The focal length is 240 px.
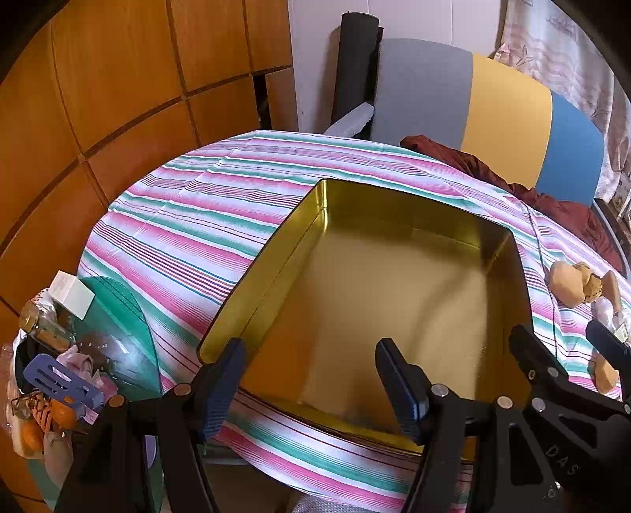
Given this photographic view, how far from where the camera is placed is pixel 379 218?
319mm

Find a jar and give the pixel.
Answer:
(43,328)

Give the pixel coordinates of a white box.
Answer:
(73, 294)

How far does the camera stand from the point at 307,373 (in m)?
0.205

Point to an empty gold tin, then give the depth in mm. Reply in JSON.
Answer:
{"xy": [379, 292], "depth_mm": 251}

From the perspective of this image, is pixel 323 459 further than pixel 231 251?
No

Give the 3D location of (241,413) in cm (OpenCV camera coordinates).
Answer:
(-6.0, 12.2, 18.3)

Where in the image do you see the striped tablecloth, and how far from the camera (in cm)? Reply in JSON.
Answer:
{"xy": [205, 221], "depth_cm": 34.7}

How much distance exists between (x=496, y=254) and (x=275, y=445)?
1.116ft

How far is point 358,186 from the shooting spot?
0.299m

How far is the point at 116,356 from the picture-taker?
22.0cm

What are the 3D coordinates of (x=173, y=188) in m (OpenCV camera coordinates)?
(-0.291, -0.184, 0.436)

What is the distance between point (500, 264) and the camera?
0.242 m

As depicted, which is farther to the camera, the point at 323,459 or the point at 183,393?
the point at 323,459

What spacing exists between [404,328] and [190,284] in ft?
0.819

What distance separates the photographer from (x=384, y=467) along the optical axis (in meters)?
0.145

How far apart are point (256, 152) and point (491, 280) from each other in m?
0.517

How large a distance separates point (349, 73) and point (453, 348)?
1.120 meters

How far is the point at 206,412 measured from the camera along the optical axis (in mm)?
64

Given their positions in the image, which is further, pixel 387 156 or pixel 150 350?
pixel 387 156

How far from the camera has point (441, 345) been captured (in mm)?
207
